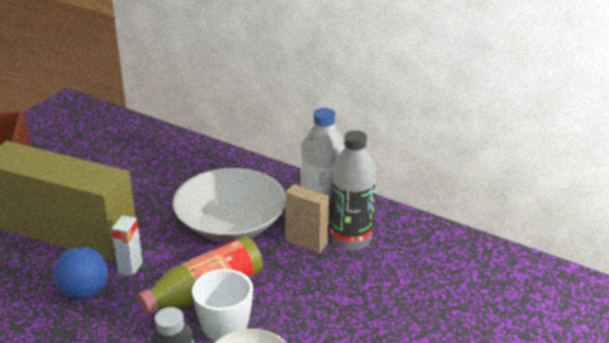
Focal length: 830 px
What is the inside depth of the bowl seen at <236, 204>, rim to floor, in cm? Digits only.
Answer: 3.9
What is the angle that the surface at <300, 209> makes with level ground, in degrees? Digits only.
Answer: 90
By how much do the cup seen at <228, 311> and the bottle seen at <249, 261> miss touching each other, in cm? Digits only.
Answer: 0.9
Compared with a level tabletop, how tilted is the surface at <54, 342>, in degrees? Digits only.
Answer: 0
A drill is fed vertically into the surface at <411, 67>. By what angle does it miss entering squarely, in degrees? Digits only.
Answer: 90
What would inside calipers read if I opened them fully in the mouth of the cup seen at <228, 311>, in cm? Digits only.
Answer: 6.6
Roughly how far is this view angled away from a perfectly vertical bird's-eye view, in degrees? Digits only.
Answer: 56
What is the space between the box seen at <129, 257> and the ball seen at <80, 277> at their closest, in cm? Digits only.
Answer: 2.0
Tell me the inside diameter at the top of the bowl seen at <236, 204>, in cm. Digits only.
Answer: 15.2
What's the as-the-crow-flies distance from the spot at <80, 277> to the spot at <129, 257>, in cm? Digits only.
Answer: 8.0
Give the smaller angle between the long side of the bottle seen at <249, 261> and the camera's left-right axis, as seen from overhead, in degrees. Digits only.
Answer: 38
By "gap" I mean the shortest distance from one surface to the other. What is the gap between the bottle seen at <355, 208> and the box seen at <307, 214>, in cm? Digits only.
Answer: 0.9
